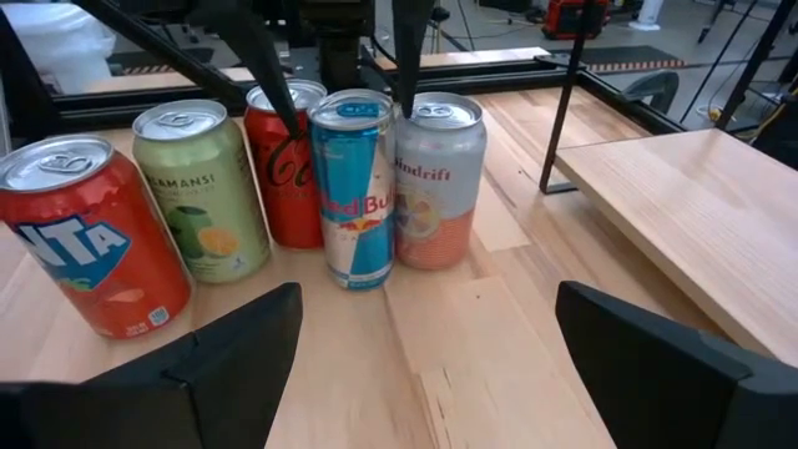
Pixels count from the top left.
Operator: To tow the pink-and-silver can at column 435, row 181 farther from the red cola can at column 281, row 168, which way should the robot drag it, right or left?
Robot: right
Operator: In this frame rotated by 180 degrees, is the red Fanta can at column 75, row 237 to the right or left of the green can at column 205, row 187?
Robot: right
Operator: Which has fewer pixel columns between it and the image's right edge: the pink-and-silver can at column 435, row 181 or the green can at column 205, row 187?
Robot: the pink-and-silver can
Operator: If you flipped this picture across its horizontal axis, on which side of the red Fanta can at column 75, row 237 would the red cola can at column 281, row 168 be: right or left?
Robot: right
